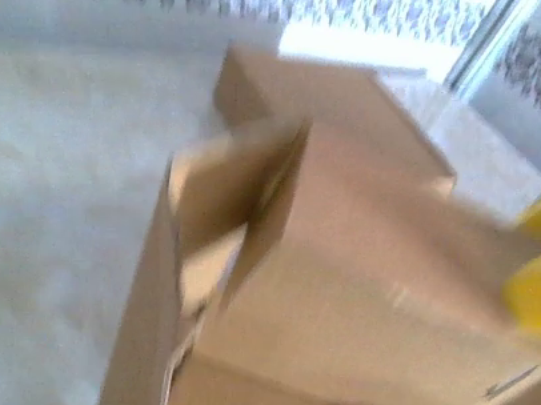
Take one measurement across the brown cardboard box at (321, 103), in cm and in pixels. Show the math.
True span ~ 17.9 cm
Edges: (220, 74), (424, 133)
Span in the image = sqrt((424 - 220)**2 + (133 - 74)**2) = 212 px
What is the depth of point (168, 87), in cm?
43.4
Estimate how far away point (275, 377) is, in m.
0.275
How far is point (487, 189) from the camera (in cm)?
56.4
